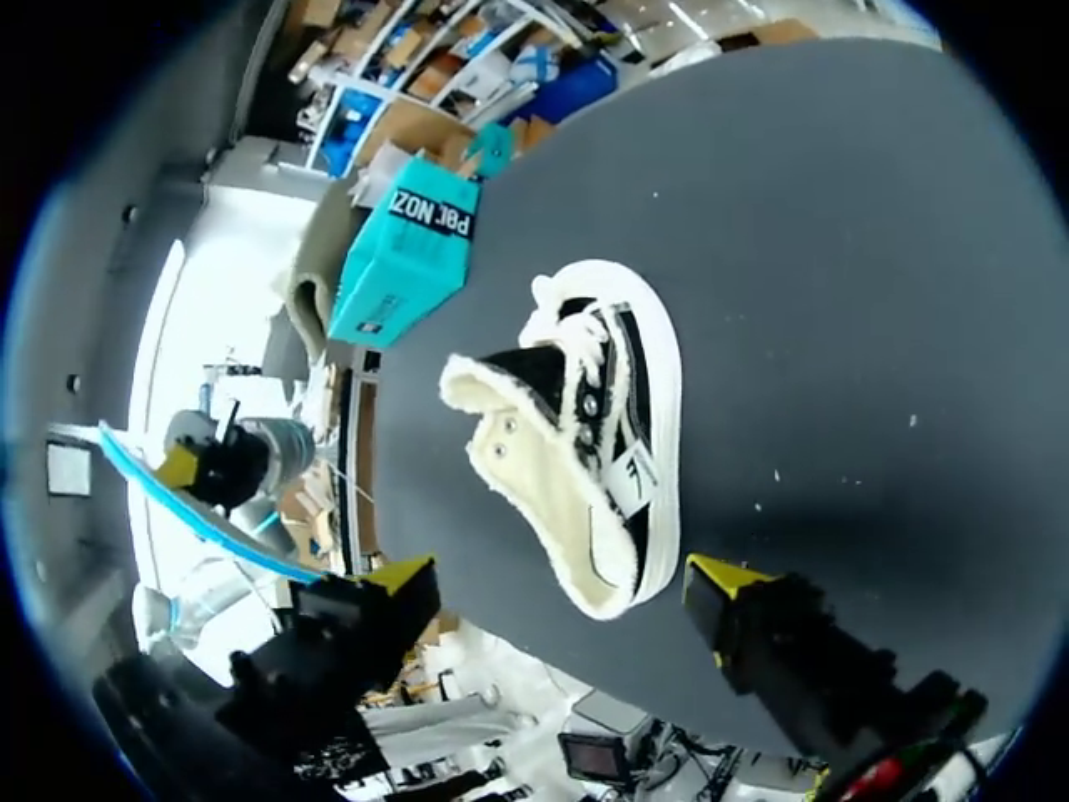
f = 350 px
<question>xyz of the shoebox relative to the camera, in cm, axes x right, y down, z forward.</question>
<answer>(-20.4, -24.2, 41.1)</answer>
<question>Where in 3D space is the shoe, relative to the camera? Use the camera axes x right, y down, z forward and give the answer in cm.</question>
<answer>(1.9, 1.4, 18.2)</answer>
